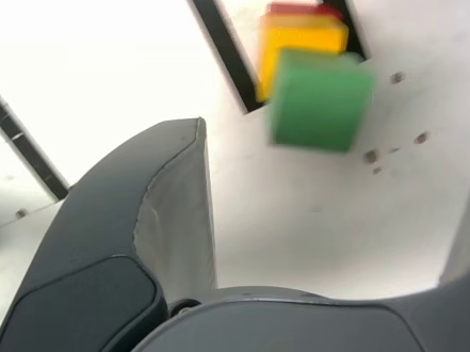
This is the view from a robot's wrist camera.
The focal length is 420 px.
1. Sorting detections by x ascending, would the yellow cube @ (322, 33) come before or after an object sitting exactly at the image centre?
after
2. With scissors working up from the picture's bottom, which of the yellow cube @ (322, 33) or the green cube @ (322, 92) do they reach first?
the green cube
3. Which direction, left or right, would a camera pan that heads toward the green cube @ (322, 92)?
right
